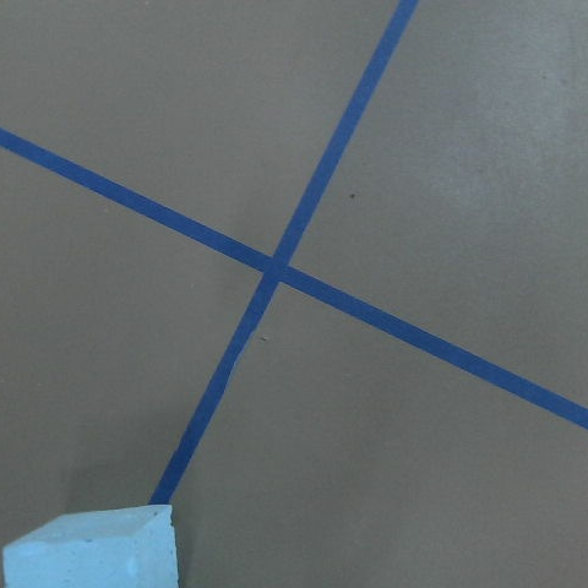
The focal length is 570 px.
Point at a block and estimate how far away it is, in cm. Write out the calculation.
Location: (121, 548)
Edges: (5, 546), (174, 546)
Size in pixels = 174 - 5 = 169 px
Physical size: about 7.9 cm
Depth = focal length * physical size / size in pixels = 570 * 7.9 / 169 = 26.6 cm
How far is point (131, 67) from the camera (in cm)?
34.1
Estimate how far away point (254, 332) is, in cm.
32.0
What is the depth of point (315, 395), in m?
0.32
